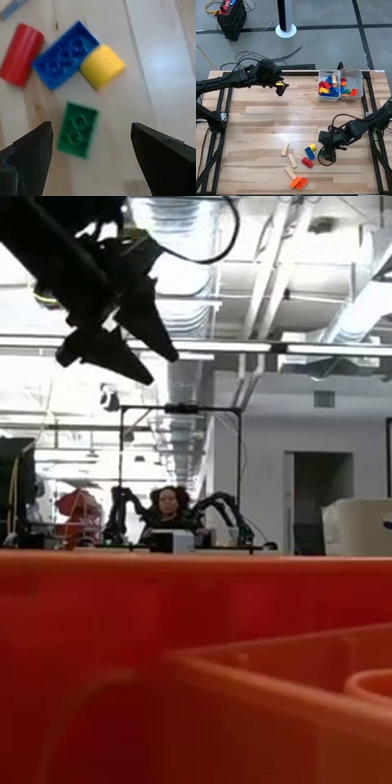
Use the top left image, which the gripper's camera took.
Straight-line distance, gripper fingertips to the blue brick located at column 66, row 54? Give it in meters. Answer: 0.089 m
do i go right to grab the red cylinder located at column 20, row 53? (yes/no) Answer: no
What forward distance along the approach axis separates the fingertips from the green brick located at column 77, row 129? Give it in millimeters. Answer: 51 mm
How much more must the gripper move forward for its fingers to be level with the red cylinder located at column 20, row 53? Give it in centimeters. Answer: 8.4 cm
